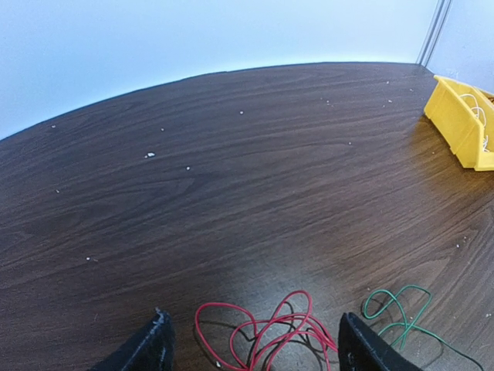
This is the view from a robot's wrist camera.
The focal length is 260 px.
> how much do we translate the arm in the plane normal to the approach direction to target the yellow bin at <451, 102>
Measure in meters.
right: 0.312 m, up: 0.089 m
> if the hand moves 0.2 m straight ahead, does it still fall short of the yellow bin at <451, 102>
yes
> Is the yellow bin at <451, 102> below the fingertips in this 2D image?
no
